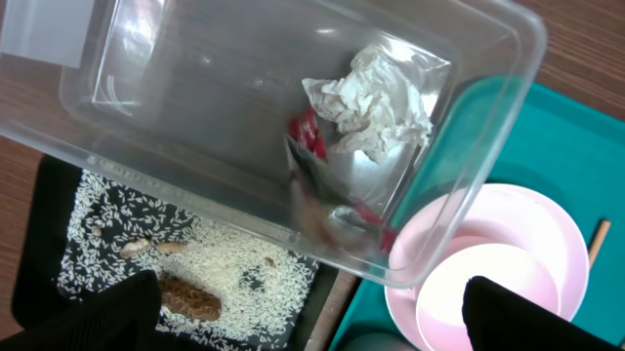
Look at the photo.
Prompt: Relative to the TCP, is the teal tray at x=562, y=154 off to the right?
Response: Yes

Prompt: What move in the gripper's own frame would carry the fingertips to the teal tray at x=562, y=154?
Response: 23.0 cm right, then 3.7 cm down, then 19.9 cm forward

